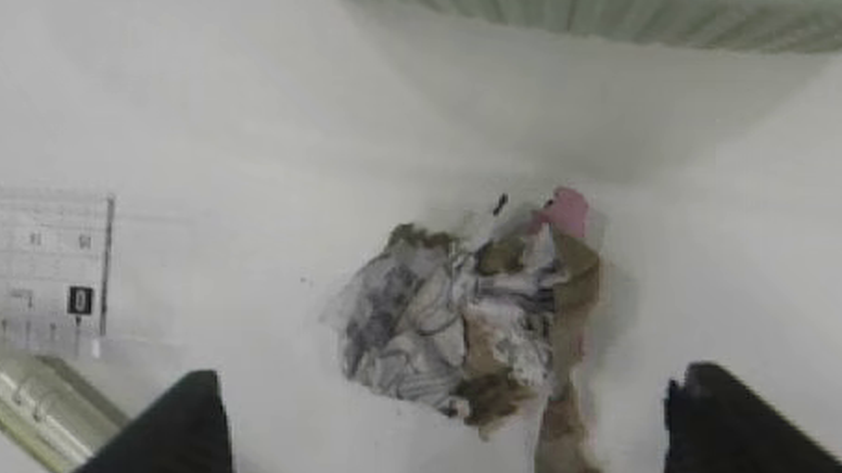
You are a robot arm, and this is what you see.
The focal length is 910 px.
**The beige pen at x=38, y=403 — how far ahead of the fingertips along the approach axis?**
About 4.5 cm.

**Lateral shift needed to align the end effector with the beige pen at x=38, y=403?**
Left: 7.6 cm.

